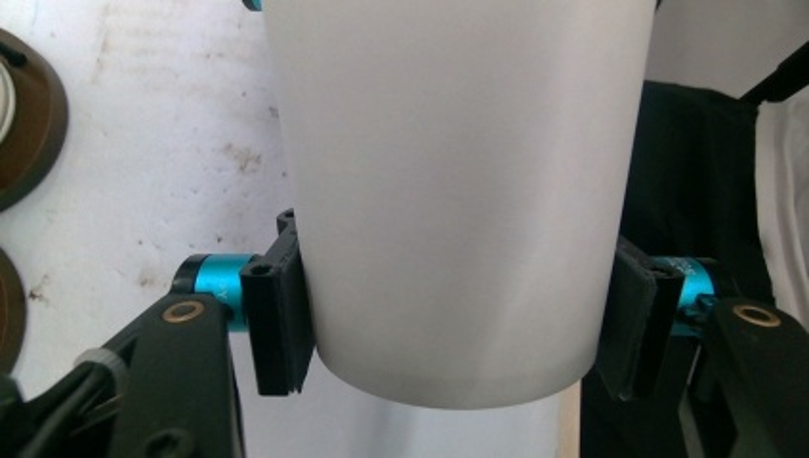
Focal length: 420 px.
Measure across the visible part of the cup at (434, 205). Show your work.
True size ≈ 5.7 cm
Opposite edges: (294, 205), (621, 205)
Size in pixels = 621 - 294 = 327 px
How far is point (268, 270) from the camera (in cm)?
7.6
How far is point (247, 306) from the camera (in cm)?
7.3
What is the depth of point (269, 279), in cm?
7.2
